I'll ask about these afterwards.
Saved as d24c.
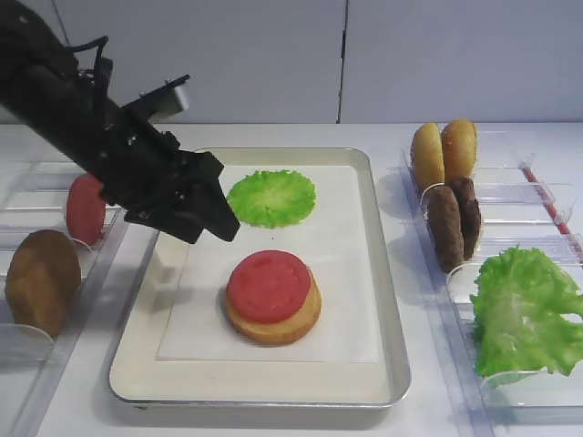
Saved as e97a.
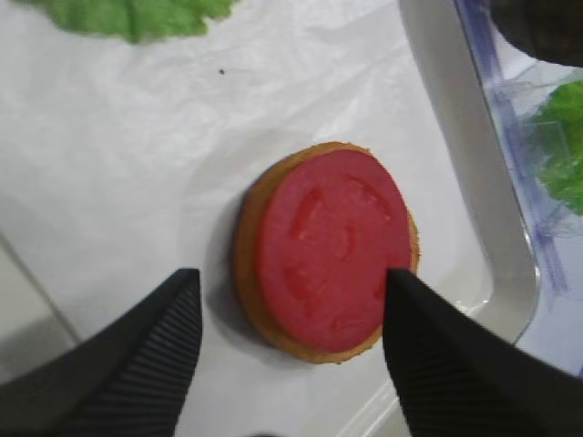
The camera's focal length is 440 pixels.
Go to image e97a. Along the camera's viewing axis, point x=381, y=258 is 19.9 cm out.
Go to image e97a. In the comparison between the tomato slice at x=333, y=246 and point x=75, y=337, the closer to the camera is point x=75, y=337.
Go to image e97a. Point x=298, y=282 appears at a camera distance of 17.5 cm.
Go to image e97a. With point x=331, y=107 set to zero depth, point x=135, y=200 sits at -4.6 cm.
